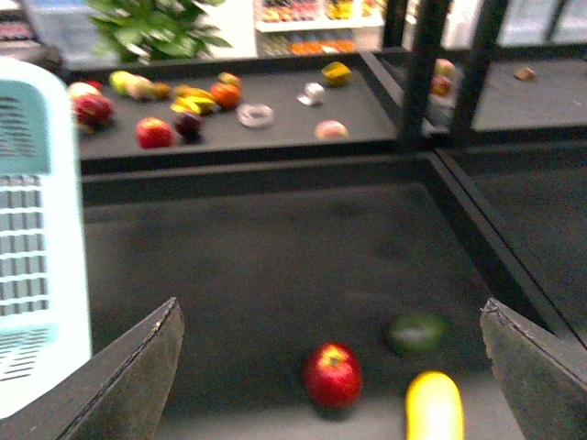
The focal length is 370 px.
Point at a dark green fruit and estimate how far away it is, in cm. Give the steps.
Location: (415, 332)
Edges: (414, 314), (419, 352)
Span in the image = √((419 - 414)² + (352 - 314)²) = 38 px
Actual span ≈ 5.2 cm
Depth = focal length · actual span / span in the image = 370 · 5.2 / 38 = 50.6 cm
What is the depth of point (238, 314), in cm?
58.9
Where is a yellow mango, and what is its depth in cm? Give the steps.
Location: (434, 409)
Edges: (405, 405), (462, 405)
Span in the image = 462 - 405 = 57 px
Actual span ≈ 6.8 cm
Depth = focal length · actual span / span in the image = 370 · 6.8 / 57 = 44.1 cm
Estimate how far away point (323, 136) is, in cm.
97.8
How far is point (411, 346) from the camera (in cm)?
50.4
